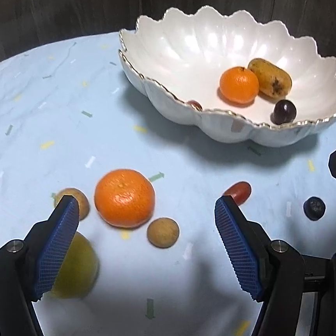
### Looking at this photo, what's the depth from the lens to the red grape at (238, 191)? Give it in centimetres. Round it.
18 centimetres.

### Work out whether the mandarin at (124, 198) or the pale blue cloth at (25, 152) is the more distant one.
The pale blue cloth.

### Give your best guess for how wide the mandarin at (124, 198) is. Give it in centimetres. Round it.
4 centimetres.

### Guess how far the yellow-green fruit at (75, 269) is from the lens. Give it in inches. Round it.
5 inches.

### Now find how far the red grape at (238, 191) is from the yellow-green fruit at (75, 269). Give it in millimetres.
134 millimetres.

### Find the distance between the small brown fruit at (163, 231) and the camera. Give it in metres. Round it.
0.16 metres.

